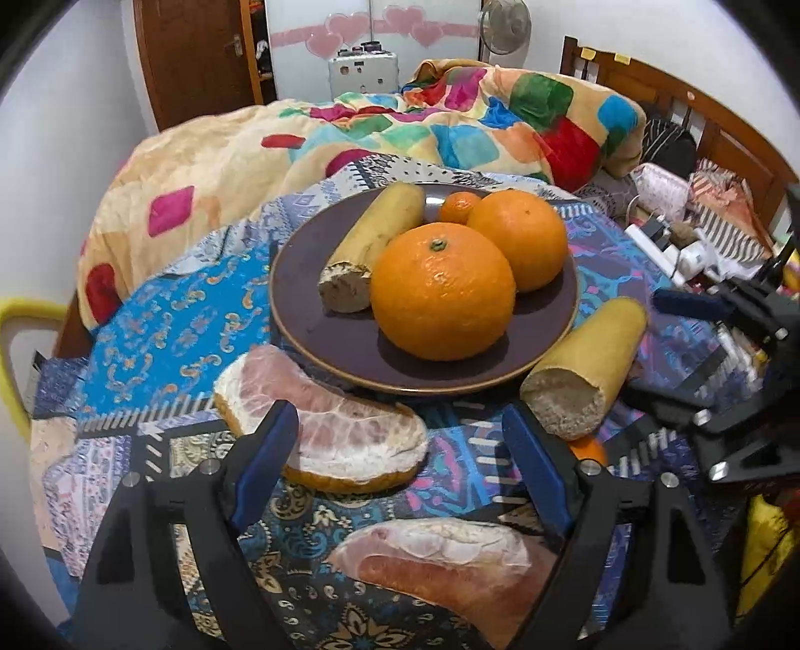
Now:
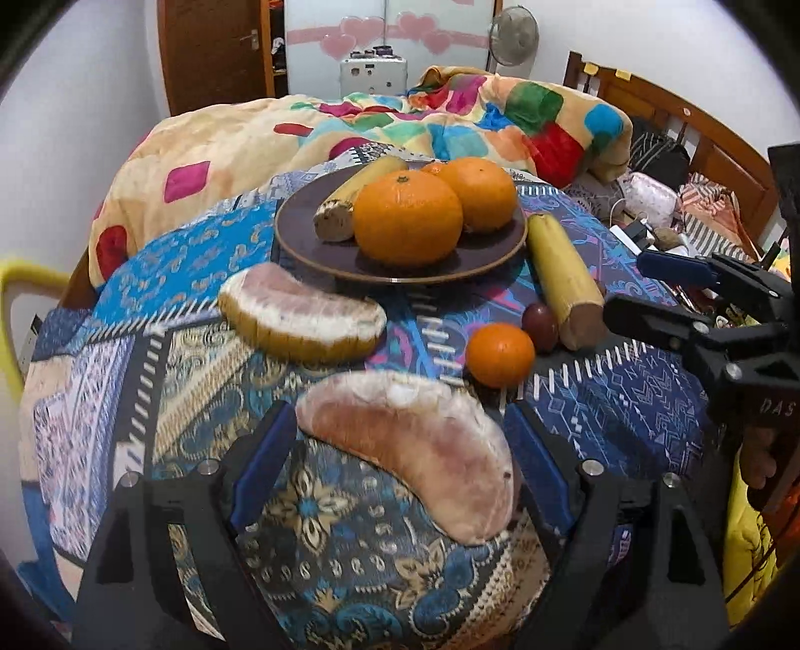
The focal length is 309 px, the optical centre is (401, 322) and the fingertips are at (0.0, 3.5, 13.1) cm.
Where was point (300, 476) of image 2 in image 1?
[351, 617]
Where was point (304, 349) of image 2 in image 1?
[333, 486]
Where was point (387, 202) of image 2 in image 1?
[419, 286]
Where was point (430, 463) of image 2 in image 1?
[493, 605]
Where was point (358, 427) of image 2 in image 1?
[411, 577]
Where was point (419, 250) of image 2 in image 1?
[465, 346]
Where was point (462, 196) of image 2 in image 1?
[509, 254]
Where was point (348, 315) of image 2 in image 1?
[382, 441]
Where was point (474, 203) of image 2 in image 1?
[523, 259]
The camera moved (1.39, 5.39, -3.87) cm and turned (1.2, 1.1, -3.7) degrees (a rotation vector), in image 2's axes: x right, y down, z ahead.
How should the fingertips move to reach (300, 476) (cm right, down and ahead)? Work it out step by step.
Match in image 1: (351, 617)
Lens distortion: too large to triangulate
Depth ≈ 11.6 cm
Right of the camera ≈ -4.3 cm
Down from the camera ≈ 6.7 cm
Offset = (right, down, depth) - fingertips = (-4.3, 6.7, 11.6) - (0.0, 3.5, 13.1) = (-4.3, 3.2, -1.5) cm
If I closed now, would that point be between the fingertips? no
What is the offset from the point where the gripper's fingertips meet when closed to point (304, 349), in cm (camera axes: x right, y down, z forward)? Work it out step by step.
Match in image 1: (333, 486)
Lens distortion: too large to triangulate
Depth ≈ 14.7 cm
Right of the camera ≈ -4.8 cm
Down from the camera ≈ 1.4 cm
Offset = (right, down, depth) - fingertips = (-4.8, 1.4, 14.7) - (0.0, 3.5, 13.1) = (-4.8, -2.1, 1.6) cm
If I closed now, would that point be between the fingertips? no
